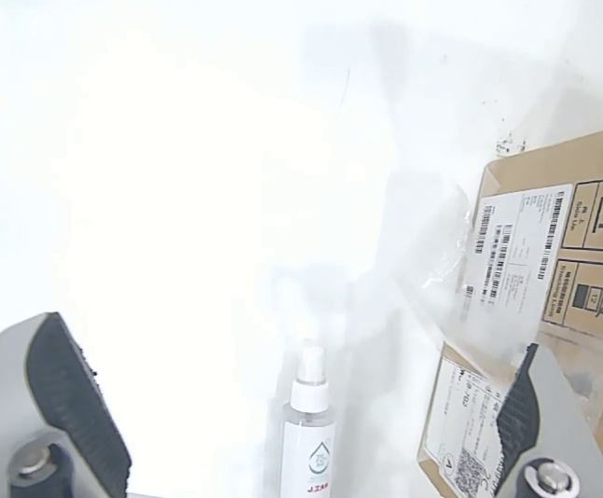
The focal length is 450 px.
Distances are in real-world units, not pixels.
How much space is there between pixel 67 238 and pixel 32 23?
13.2cm

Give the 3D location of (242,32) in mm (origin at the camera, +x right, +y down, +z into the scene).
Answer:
(-38, -137, 308)

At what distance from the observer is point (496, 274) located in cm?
28.8

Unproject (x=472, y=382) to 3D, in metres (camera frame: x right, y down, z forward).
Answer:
(0.111, 0.086, 0.279)

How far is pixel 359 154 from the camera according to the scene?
320 millimetres

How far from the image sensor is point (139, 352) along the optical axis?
12.12 inches

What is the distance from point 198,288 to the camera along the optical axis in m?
0.311

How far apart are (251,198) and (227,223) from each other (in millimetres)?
23

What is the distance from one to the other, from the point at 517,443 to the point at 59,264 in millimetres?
297

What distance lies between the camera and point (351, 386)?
0.328 metres

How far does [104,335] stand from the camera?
0.305 m

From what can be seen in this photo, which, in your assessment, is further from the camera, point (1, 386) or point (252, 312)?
point (252, 312)

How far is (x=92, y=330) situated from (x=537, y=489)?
11.75 inches

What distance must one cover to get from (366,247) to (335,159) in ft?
0.212

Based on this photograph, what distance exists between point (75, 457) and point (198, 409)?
0.249 metres

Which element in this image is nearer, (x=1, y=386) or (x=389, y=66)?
(x=1, y=386)

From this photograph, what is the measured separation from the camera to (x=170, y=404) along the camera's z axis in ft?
1.023

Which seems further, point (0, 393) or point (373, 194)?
point (373, 194)

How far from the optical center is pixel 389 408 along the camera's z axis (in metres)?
0.332

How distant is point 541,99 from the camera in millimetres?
334

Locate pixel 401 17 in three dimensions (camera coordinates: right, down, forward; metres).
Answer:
(0.066, -0.153, 0.320)
